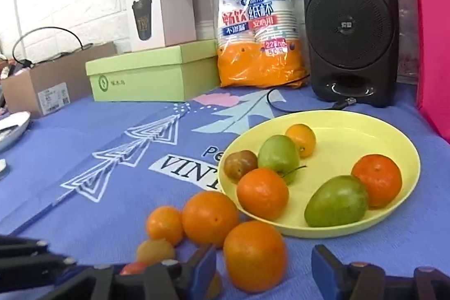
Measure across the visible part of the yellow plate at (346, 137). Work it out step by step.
Real size ≈ 17.7 cm
Edge pixels: (218, 181), (420, 167)
Size in pixels = √((420 - 218)² + (181 - 167)²) = 202 px
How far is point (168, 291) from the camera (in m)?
0.078
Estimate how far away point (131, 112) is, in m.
0.481
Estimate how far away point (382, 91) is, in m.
0.371
